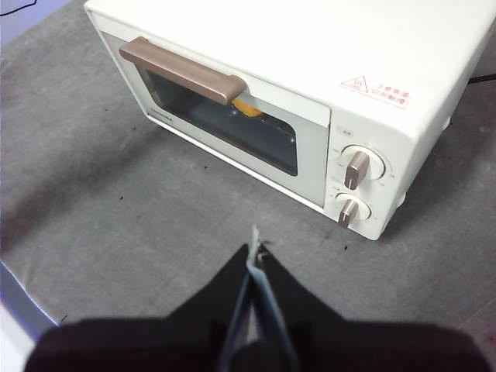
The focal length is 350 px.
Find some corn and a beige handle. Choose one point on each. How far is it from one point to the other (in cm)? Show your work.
Corn: pixel (248, 107), depth ≈ 32.9 cm
Beige handle: pixel (182, 71), depth ≈ 30.4 cm
Offset in the image plane ≈ 6.2 cm
Depth offset = 32.9 − 30.4 = 2.5 cm
Distance = √(offset in the image plane² + depth offset²) = √(6.2² + 2.5²) = 6.7 cm
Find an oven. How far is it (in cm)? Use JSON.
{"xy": [325, 70], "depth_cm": 26.7}
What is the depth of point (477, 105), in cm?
48.9
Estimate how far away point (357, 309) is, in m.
0.37
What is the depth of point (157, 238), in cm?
43.5
